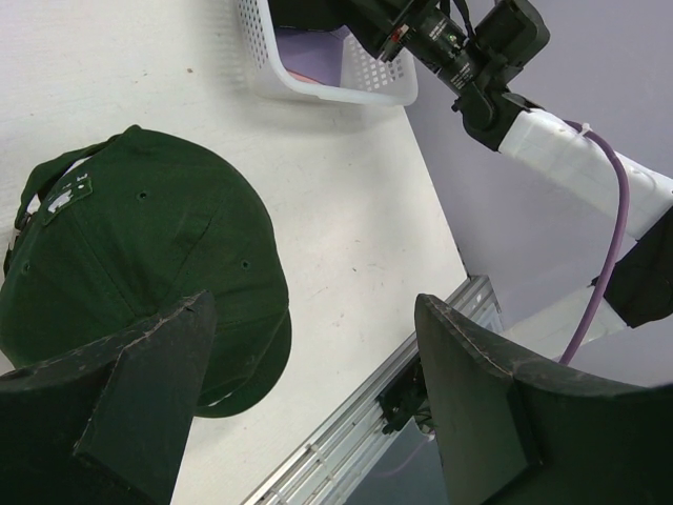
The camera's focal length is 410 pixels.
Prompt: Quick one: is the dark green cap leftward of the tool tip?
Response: Yes.

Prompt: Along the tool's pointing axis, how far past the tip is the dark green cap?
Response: 6.8 cm.

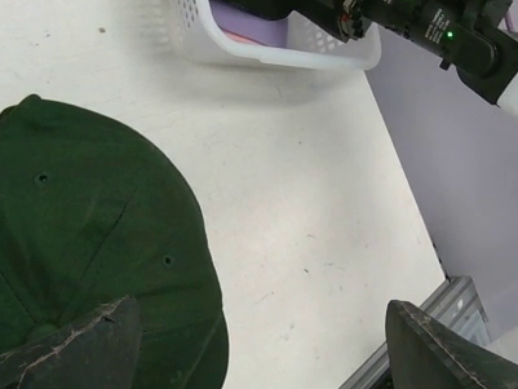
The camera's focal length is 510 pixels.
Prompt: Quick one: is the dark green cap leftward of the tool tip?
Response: Yes.

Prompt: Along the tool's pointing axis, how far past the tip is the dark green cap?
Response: 7.0 cm.

